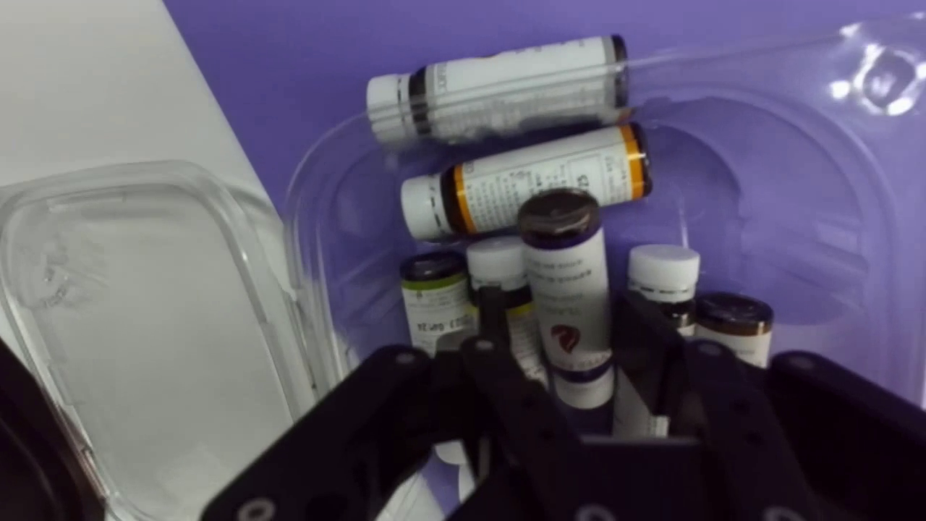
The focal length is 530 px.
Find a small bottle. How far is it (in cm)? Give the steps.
Location: (464, 201)
Opposite edges: (403, 211), (648, 157)
Apparent size = √((648 − 403)² + (211 − 157)²) = 251 px
Physical size ≈ 7.9 cm
Depth = focal length × physical size ÷ apparent size = 530 × 7.9 ÷ 251 = 16.7 cm
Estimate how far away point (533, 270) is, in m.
0.17
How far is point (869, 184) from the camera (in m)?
0.17
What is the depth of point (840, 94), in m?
0.17
